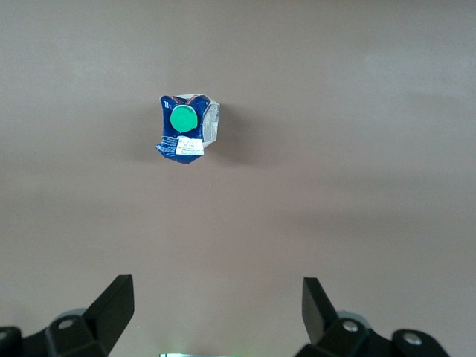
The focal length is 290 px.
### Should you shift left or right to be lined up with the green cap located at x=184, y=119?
left

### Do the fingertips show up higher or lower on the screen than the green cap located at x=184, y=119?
lower

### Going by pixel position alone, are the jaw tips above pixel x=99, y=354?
yes

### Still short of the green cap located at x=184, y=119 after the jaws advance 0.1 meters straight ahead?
yes

